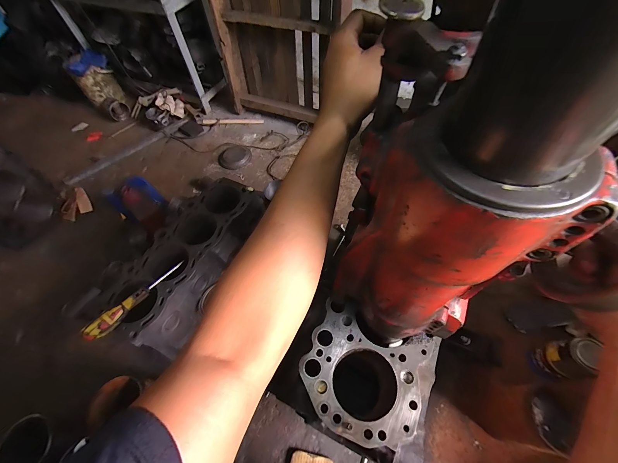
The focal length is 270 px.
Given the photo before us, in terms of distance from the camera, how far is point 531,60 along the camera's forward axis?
104 mm

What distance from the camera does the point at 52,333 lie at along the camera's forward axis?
0.73m

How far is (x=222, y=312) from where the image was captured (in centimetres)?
23.1

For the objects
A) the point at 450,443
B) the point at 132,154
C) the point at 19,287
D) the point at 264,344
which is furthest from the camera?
the point at 132,154

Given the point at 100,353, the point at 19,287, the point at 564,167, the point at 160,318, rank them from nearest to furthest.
the point at 564,167, the point at 160,318, the point at 100,353, the point at 19,287

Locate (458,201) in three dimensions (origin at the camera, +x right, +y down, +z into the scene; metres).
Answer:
(0.074, -0.015, 0.132)

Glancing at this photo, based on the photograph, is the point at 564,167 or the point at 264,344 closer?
the point at 564,167

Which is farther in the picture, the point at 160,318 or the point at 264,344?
the point at 160,318

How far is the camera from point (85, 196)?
37.87 inches

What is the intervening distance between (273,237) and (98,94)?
4.764 ft

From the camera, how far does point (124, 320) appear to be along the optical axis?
1.669 ft

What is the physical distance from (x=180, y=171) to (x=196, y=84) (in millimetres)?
388

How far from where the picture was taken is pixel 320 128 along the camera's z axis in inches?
10.04

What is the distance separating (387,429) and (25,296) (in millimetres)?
1192

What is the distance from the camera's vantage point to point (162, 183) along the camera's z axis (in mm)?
1048

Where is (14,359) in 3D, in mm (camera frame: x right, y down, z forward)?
(-803, 351, 725)

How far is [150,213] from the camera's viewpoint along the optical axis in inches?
30.66

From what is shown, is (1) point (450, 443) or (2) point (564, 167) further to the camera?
(1) point (450, 443)

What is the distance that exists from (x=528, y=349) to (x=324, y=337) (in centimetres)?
59.7

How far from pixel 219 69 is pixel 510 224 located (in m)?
1.39

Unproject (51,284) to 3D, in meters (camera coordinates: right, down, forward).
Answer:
(-0.911, 0.188, 0.940)

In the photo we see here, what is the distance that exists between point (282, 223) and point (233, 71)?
3.619 feet

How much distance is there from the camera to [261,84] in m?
1.16
